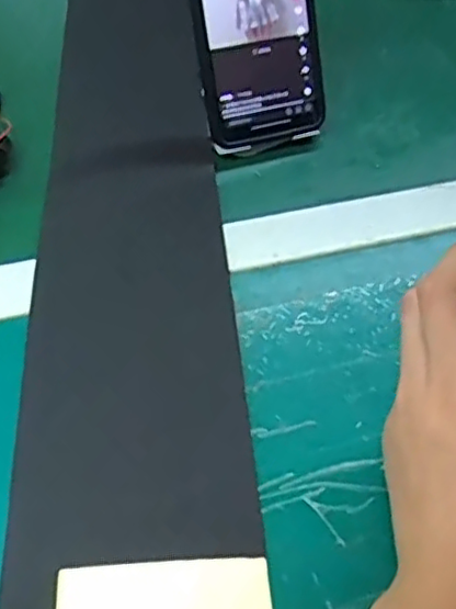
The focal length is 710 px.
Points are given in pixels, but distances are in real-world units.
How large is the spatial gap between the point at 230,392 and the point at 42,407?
3.58 inches

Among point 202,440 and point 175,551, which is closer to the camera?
point 175,551

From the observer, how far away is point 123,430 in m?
0.327

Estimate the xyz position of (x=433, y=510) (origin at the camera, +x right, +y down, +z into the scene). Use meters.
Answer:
(0.074, 0.074, 0.264)

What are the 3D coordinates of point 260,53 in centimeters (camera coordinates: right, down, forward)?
(2.1, -16.4, 45.3)

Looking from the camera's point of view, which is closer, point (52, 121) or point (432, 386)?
point (432, 386)

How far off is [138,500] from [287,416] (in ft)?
0.268

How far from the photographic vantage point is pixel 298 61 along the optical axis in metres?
0.465

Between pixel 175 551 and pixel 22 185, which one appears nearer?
pixel 175 551

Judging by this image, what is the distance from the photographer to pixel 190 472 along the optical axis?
32.3 cm

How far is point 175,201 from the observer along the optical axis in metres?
0.418

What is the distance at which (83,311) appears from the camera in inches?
14.61

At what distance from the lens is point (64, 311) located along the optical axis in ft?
1.215

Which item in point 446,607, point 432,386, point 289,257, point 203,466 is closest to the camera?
point 446,607

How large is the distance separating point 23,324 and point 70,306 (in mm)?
26

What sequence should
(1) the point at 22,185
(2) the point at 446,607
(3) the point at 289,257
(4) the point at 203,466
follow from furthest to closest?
(1) the point at 22,185, (3) the point at 289,257, (4) the point at 203,466, (2) the point at 446,607

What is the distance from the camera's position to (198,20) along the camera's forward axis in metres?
0.439

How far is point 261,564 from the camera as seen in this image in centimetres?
30.1

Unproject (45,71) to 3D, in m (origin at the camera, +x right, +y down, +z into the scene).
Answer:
(-0.138, -0.176, 0.520)

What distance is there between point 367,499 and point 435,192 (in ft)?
0.693

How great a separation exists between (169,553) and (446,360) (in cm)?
13.7

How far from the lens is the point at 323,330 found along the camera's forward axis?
37.3cm

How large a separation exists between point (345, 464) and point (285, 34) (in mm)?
278
